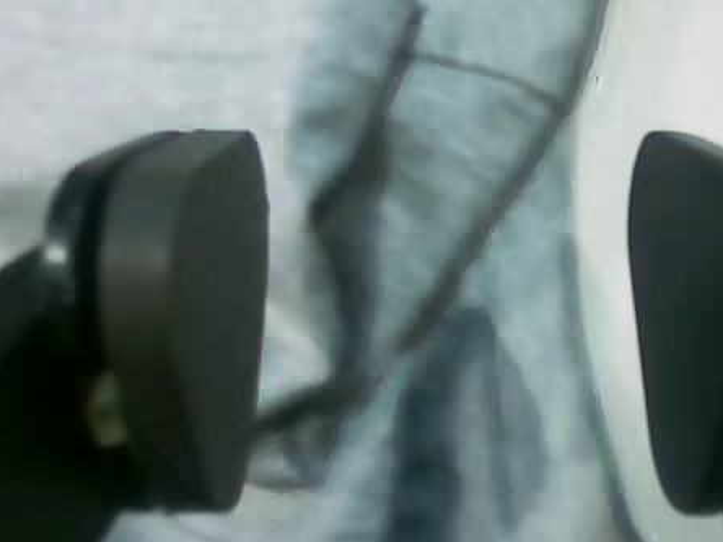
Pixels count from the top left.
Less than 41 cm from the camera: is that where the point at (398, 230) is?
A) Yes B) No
A

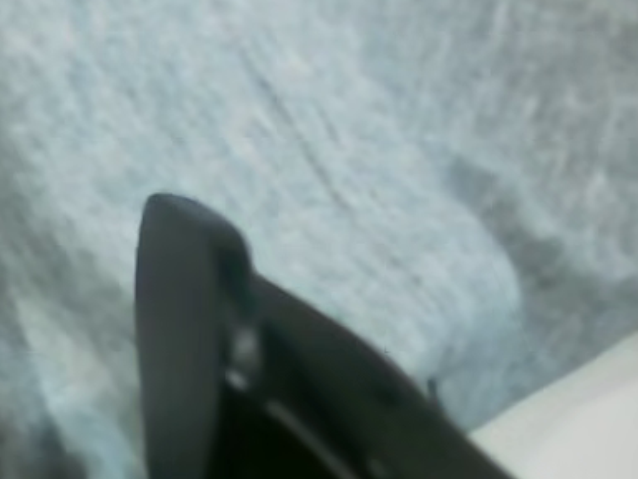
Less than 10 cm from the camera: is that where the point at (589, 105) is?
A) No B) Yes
A

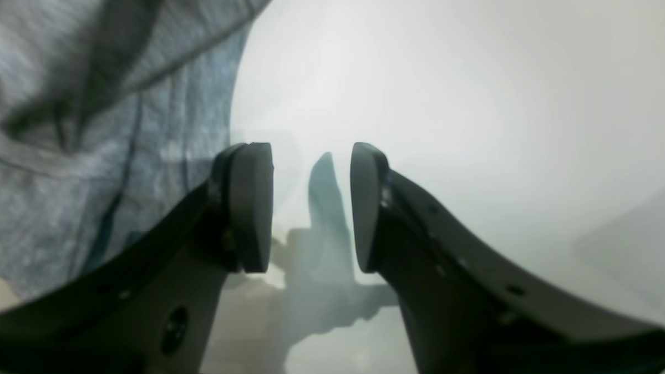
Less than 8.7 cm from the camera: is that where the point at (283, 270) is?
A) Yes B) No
B

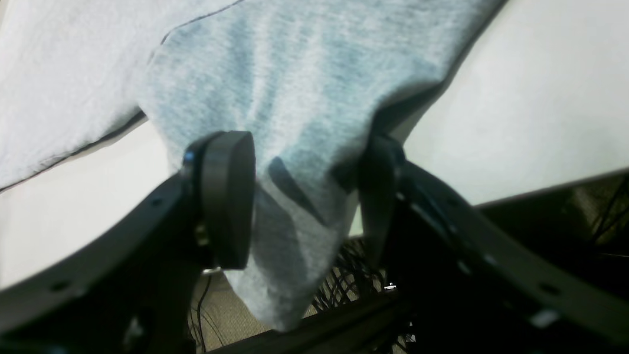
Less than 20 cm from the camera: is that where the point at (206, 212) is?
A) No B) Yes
B

